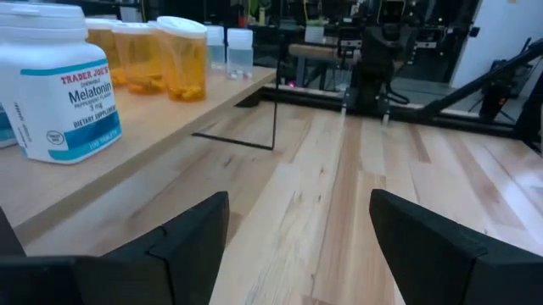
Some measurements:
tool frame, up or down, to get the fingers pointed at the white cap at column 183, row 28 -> up
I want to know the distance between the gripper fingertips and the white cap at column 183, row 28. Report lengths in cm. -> 20.9 cm
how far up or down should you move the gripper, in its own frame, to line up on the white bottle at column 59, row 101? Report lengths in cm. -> 3.3 cm up
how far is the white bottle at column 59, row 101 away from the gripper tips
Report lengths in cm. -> 13.8 cm
